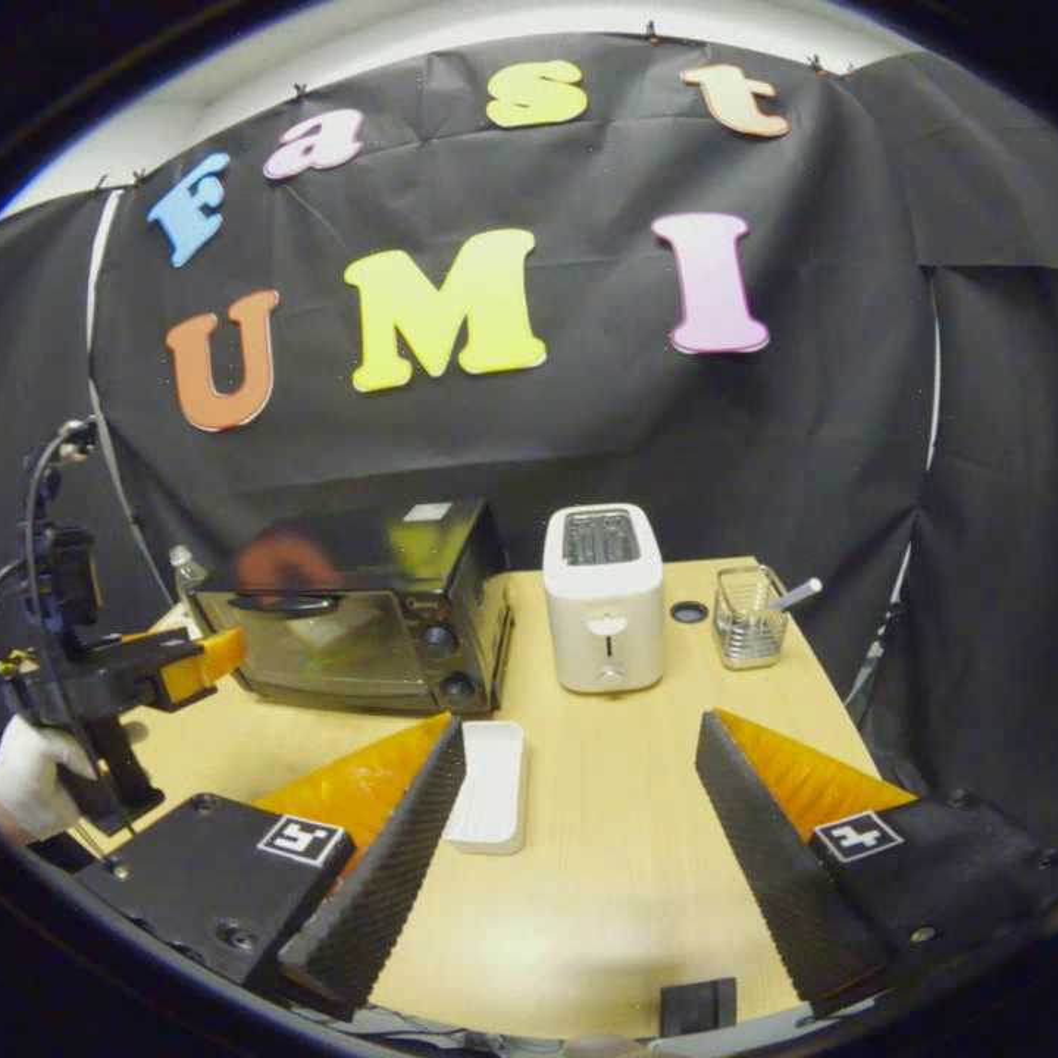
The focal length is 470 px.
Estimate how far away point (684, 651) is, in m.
0.572
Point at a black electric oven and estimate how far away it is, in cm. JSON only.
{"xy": [360, 625], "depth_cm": 43.2}
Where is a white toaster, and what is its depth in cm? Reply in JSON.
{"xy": [604, 595], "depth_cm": 46.2}
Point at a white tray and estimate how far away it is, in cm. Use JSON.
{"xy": [487, 764], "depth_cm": 42.1}
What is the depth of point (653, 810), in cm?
36.2
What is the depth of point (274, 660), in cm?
47.3
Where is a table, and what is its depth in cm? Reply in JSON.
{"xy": [631, 867], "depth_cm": 30.5}
